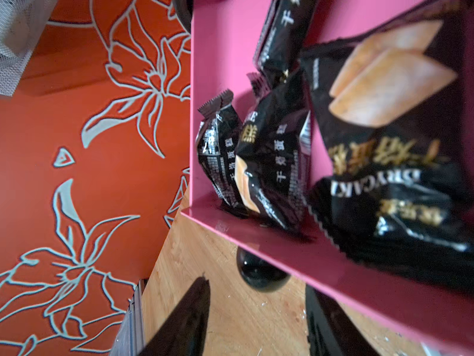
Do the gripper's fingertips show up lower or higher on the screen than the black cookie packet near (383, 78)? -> lower
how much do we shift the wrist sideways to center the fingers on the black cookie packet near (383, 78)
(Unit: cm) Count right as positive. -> 3.4
